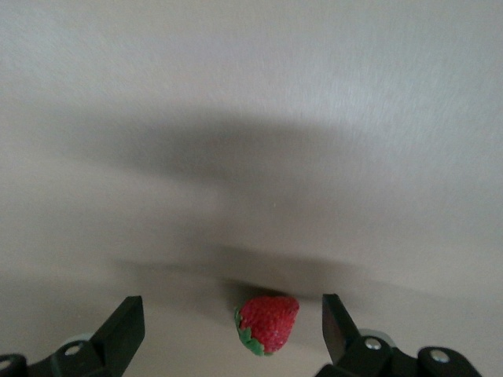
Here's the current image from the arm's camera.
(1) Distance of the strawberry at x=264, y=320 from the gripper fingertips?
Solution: around 0.02 metres
